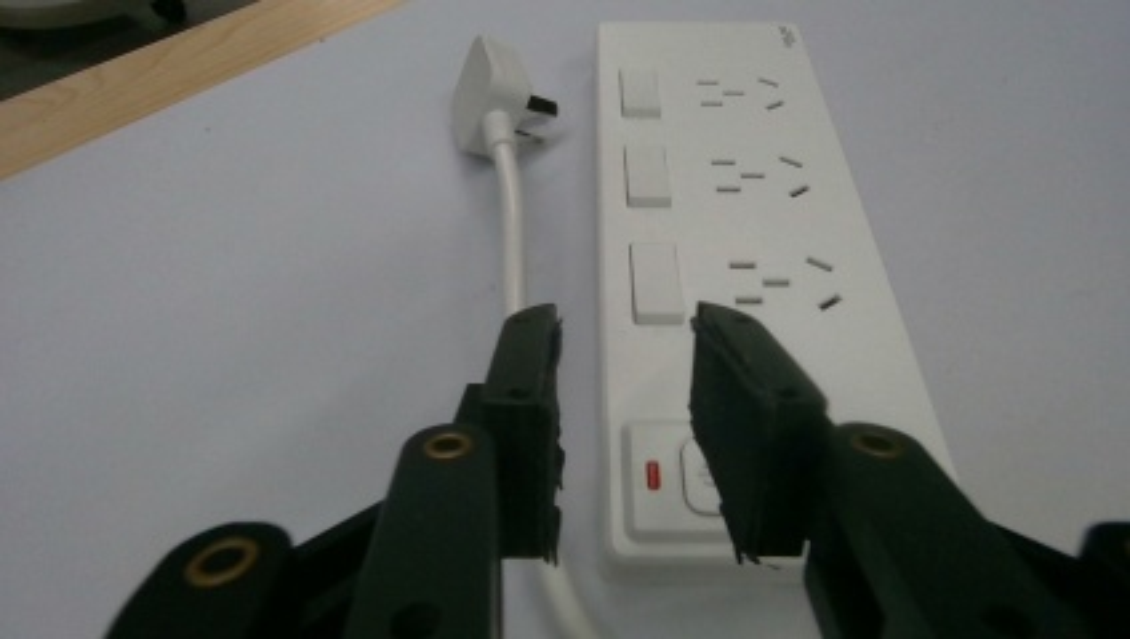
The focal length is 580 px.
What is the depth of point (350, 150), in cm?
23.8
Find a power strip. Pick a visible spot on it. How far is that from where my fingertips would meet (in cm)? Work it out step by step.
Where the fingertips would meet: at (614, 358), depth ≈ 11.4 cm
Power strip: at (736, 230), depth ≈ 18.1 cm
Ahead = object depth − fingertip depth = 18.1 − 11.4 = 6.7 cm
Right of the fingertips ≈ 4.4 cm
Down from the fingertips ≈ -3.6 cm
Distance = √(ahead² + right² + down²) = √(6.7² + 4.4² + (-3.6)²) = 8.8 cm
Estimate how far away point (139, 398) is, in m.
0.179
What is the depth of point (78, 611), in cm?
14.7
